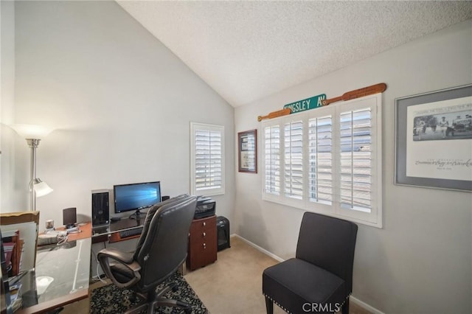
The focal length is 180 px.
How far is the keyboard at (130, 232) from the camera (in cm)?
203.3
